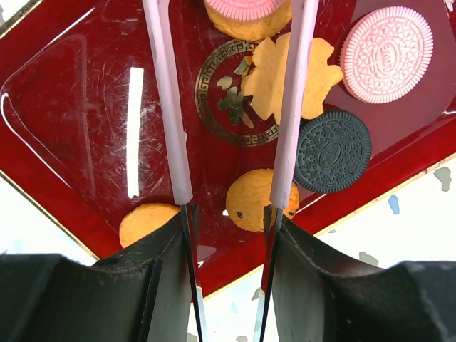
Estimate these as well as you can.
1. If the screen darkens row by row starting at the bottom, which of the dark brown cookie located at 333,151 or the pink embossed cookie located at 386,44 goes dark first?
the dark brown cookie
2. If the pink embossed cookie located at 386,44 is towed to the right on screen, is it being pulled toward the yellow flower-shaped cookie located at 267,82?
no
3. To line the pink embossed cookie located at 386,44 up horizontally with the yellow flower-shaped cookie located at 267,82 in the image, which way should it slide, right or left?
left
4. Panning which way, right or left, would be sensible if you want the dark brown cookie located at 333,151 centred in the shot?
right
